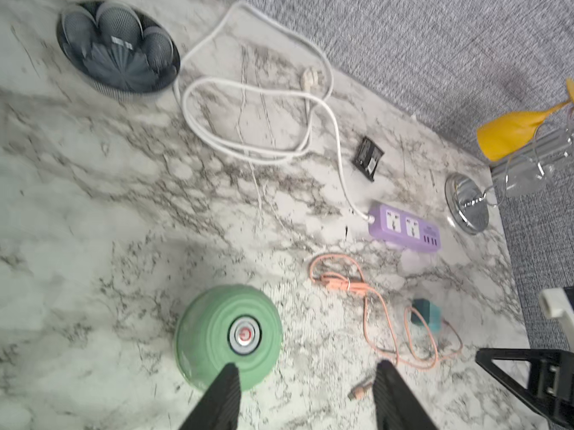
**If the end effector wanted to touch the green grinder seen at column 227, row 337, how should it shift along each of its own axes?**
Left by 0.057 metres; down by 0.086 metres; forward by 0.089 metres

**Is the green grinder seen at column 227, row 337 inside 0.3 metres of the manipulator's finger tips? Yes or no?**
Yes

